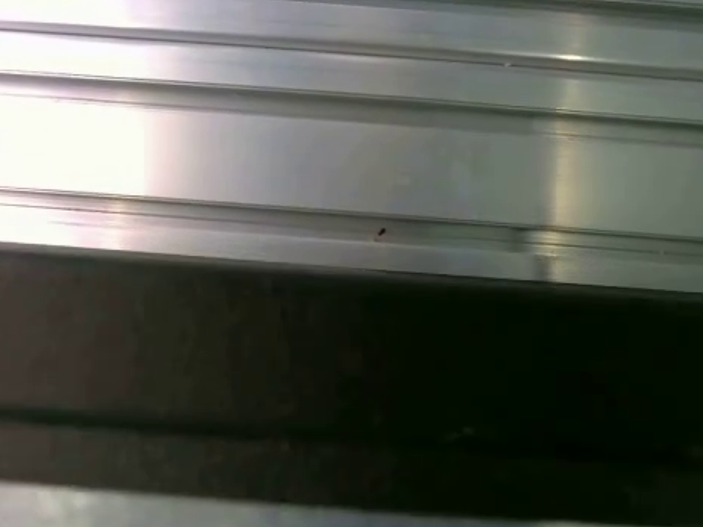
Operator: Camera-to-surface at column 93, row 47 range? A rough figure will do. Say it as you would aloud.
Robot: Twenty centimetres.
Operator: The surface at column 487, row 252 to the surface at column 520, row 50, how far? A rough figure will do. Say it as you would aloud.
Robot: Seven centimetres.
Operator: What's the camera depth reading for the surface at column 317, row 202? A rough figure will do. Say it as you would aloud.
Robot: Twenty-one centimetres.
Operator: Looking at this photo, what's the depth of the surface at column 102, row 6? A rough figure will do. Say it as you would aloud.
Robot: Twenty centimetres.
Operator: What's the depth of the surface at column 640, row 37 in this frame? A rough figure will do. Say it as you would aloud.
Robot: Twenty centimetres.
